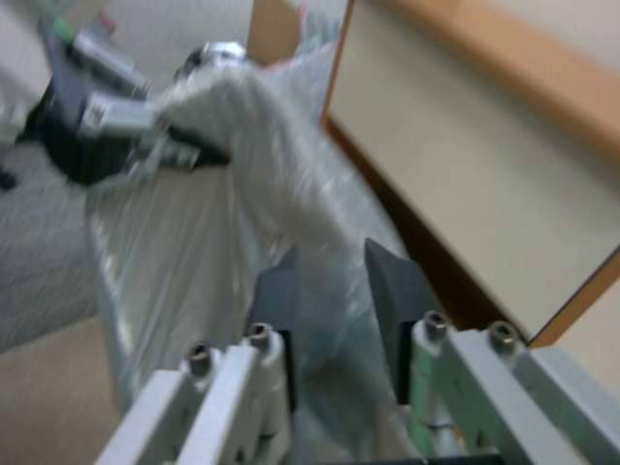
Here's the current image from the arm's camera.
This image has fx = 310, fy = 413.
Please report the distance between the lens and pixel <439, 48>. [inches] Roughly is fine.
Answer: 14in
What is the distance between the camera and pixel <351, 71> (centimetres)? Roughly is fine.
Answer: 48cm
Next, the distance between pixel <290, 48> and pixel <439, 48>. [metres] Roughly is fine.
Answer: 0.80m
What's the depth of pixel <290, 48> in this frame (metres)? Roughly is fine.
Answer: 1.07m
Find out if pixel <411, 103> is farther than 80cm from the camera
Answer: nope
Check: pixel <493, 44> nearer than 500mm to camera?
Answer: yep
